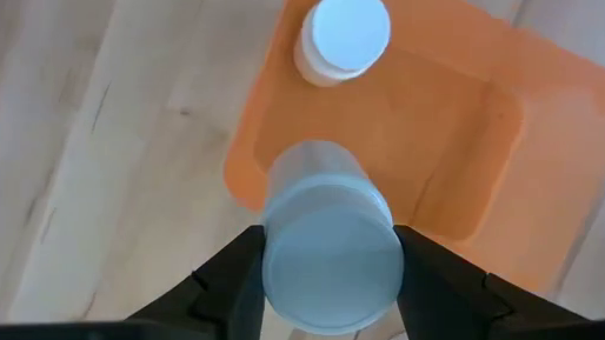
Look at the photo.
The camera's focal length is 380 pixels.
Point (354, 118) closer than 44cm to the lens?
Yes
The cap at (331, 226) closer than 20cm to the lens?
Yes
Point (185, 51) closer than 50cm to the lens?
Yes
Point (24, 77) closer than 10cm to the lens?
No
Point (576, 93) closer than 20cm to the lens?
No
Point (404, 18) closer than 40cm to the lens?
Yes
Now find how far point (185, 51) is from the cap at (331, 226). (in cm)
Straight line: 18.3cm.
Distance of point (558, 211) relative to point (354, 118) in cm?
~16.3cm
